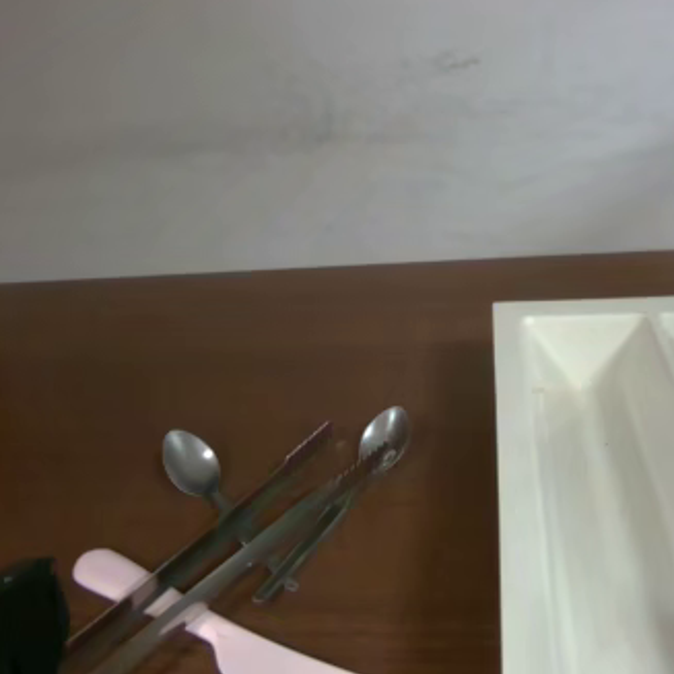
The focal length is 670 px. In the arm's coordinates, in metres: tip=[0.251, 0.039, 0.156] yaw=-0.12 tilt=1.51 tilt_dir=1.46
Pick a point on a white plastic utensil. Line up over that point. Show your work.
White plastic utensil: at (262, 664)
Where the gripper would land: below the picture
Error right in the picture ≈ -0.068 m
Error up in the picture ≈ 0.107 m
Picture right, in the arm's axes = (cos(yaw), sin(yaw)) = (cos(-0.12), sin(-0.12)) = (0.993, -0.120)
Picture up, in the arm's axes = (-sin(yaw), cos(yaw)) = (0.120, 0.993)
Move = error right * picture right + error up * picture up = -0.068 * (0.993, -0.120) + 0.107 * (0.120, 0.993) = (-0.055, 0.114) m
Target = tip + move = (0.251, 0.039) + (-0.055, 0.114) = (0.196, 0.153) m
Length of the move = sqrt((-0.055)^2 + 0.114^2) = 0.127 m
Lined up to begin with (within 0.02 m)? 0.127 >= 0.02, so no
